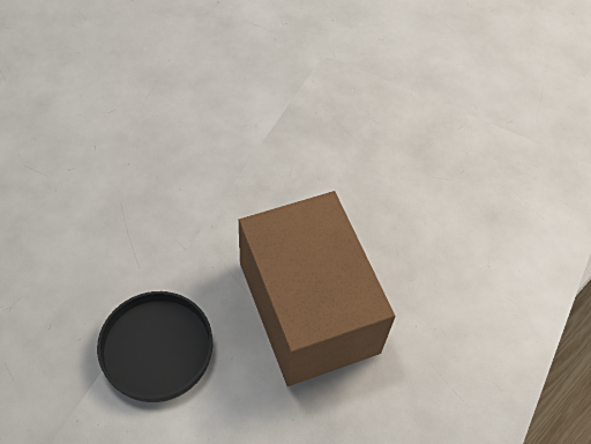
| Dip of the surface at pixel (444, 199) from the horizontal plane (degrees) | 0 |
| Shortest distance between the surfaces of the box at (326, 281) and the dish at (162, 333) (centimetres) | 4.5 |
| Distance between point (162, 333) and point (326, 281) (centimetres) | 15.8 |
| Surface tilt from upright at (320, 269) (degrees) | 90 |
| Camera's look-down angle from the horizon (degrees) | 59 |
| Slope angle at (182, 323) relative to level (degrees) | 0 |
